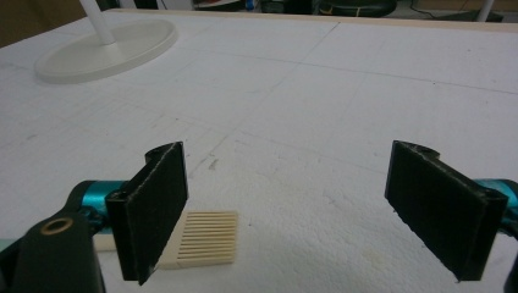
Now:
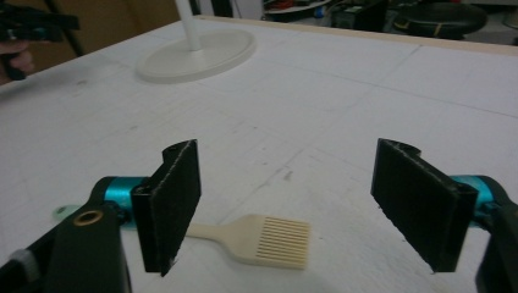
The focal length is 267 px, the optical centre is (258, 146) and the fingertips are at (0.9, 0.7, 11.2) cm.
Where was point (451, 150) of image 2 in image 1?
[371, 117]
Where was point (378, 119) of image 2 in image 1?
[302, 94]
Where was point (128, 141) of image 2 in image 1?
[25, 152]
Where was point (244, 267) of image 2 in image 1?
[166, 274]
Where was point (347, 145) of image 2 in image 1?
[274, 125]
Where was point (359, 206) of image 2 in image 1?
[288, 185]
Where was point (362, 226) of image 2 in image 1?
[291, 204]
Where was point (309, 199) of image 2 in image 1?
[236, 186]
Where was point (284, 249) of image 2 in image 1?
[208, 245]
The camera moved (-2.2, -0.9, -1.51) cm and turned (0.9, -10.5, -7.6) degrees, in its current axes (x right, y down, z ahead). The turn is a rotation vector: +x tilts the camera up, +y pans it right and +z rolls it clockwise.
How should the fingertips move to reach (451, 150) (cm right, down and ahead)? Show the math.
Match in image 1: (371, 117)
Lens distortion: small, but the parallax is too slight for a reliable depth
Depth ≈ 20.1 cm
Right of the camera ≈ 14.7 cm
Down from the camera ≈ 0.3 cm
From the fingertips = (right, down, depth) − fingertips = (14.7, 0.3, 20.1) − (0.9, 0.7, 11.2) = (13.8, -0.4, 8.9) cm
Between the fingers? no
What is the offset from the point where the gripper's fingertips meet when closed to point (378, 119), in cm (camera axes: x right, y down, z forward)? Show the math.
Match in image 1: (302, 94)
Lens distortion: small
Without the rotation = (302, 94) rotated by (-0.9, 10.5, 7.6) degrees = (361, 106)
Disparity in x = 361 − 378 = -17 px
Pixels from centre = 361 − 258 = 103 px
Depth = (focal length × move right − pixels from centre × move ahead) ÷ disparity = (267 × (-2.2) − 103 × (-1.51)) ÷ (-17) = (-587.4 − (-155.53)) ÷ (-17) = -431.87 ÷ (-17) = 25.4 cm
Right of the camera = (x − centre x) × depth ÷ focal length = (378 − 258) × 25.4 ÷ 267 = 11.4 cm
Down from the camera = (y − centre y) × depth ÷ focal length = (119 − 146) × 25.4 ÷ 267 = -2.6 cm
From the fingertips = (right, down, depth) − fingertips = (11.4, -2.6, 25.4) − (0.9, 0.7, 11.2) = (10.5, -3.3, 14.2) cm
Between the fingers? no
